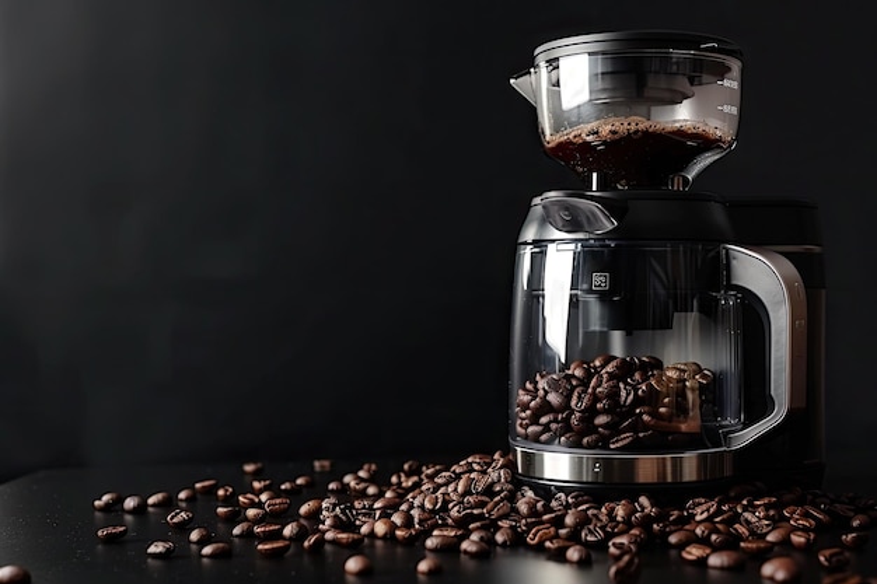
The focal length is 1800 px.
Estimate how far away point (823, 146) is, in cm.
159.7
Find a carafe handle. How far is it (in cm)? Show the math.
Pixel: (779, 329)
Edges: (768, 249), (781, 420)
Size in the image = √((781 − 768)² + (420 − 249)²) = 171 px
True size ≈ 11.7 cm
Depth = focal length × true size / size in the image = 1800 × 11.7 / 171 = 123.2 cm
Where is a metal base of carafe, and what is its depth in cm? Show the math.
Pixel: (624, 467)
Edges: (517, 467), (733, 467)
Size in the image = 733 − 517 = 216 px
True size ≈ 14.6 cm
Depth = focal length × true size / size in the image = 1800 × 14.6 / 216 = 121.7 cm
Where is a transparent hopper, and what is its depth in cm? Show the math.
Pixel: (635, 107)
Edges: (512, 84), (739, 107)
Size in the image = √((739 − 512)² + (107 − 84)²) = 228 px
True size ≈ 15.9 cm
Depth = focal length × true size / size in the image = 1800 × 15.9 / 228 = 125.5 cm
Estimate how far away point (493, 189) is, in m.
1.590
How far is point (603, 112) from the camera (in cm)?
125.4
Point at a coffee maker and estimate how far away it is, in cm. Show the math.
Pixel: (660, 283)
Edges: (622, 31), (685, 481)
Size in the image = √((685 − 622)² + (481 − 31)²) = 454 px
True size ≈ 31.5 cm
Depth = focal length × true size / size in the image = 1800 × 31.5 / 454 = 124.9 cm
